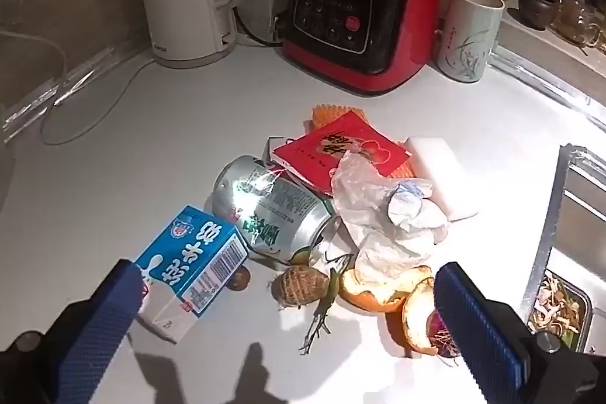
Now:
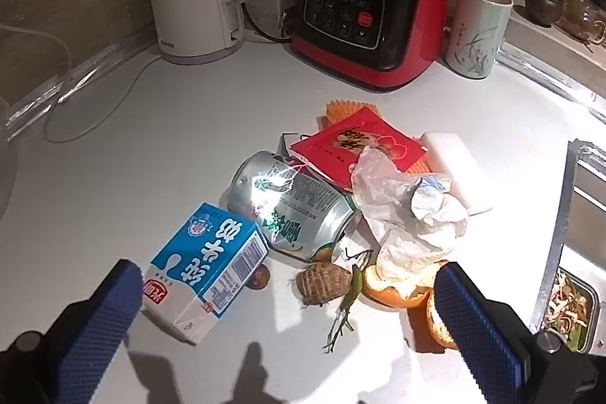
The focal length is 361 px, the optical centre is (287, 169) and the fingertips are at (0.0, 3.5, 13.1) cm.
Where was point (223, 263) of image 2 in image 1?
[202, 264]
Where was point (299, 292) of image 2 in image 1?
[278, 294]
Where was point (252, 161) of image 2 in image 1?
[234, 165]
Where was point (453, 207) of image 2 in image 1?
[432, 213]
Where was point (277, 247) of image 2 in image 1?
[256, 249]
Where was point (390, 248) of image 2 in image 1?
[368, 252]
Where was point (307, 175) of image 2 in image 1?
[286, 179]
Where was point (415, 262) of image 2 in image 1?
[393, 267]
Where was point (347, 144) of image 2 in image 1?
[329, 149]
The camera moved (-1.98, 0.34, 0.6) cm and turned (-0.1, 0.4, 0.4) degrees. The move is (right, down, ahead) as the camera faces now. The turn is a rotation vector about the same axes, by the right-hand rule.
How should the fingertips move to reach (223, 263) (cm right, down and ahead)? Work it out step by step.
Same point in image 1: (202, 264)
Lens distortion: too large to triangulate
Estimated depth ≈ 26.6 cm
Right of the camera ≈ -4.9 cm
Down from the camera ≈ 7.1 cm
From the fingertips = (right, down, depth) - fingertips = (-4.9, 7.1, 26.6) - (0.0, 3.5, 13.1) = (-4.9, 3.6, 13.5) cm
Between the fingers? no
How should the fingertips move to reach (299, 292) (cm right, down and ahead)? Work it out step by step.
Same point in image 1: (278, 294)
Lens distortion: small
With the camera's turn undone = (278, 294) rotated by (0.1, -0.4, -0.4) degrees = (276, 293)
Disparity in x = 276 - 299 = -23 px
Pixels from centre = 276 - 287 = -11 px
Depth = (focal length × move right - pixels from centre × move ahead) / disparity = (361 × (-1.98) - (-11) × 0.6) / (-23) = (-714.78 - (-6.6)) / (-23) = -708.18 / (-23) = 30.8 cm
Right of the camera ≈ 1.1 cm
Down from the camera ≈ 10.9 cm
From the fingertips = (right, down, depth) - fingertips = (1.1, 10.9, 30.8) - (0.0, 3.5, 13.1) = (1.1, 7.4, 17.7) cm
Between the fingers? no
